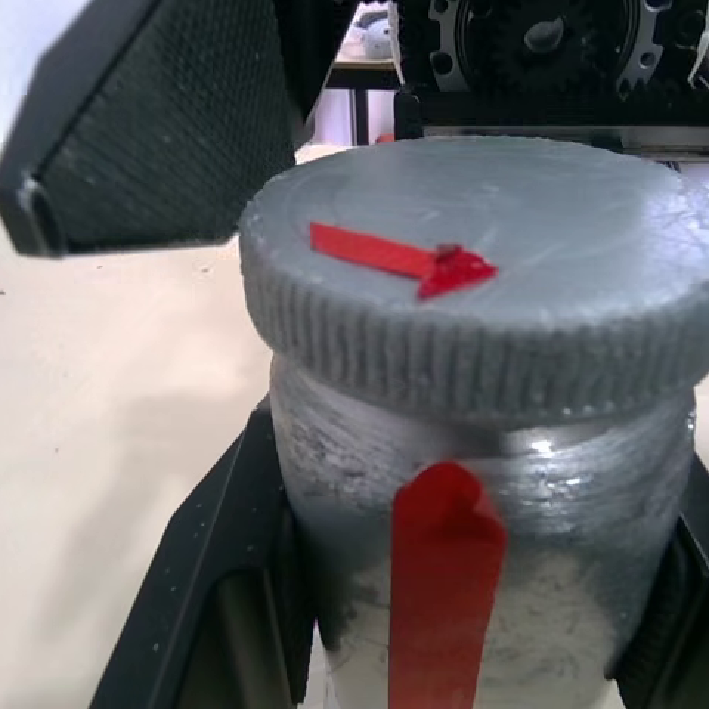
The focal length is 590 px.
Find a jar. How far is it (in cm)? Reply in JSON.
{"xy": [560, 461], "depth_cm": 5.3}
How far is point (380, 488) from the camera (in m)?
0.055
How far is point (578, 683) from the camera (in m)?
0.064
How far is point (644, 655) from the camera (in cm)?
6.4
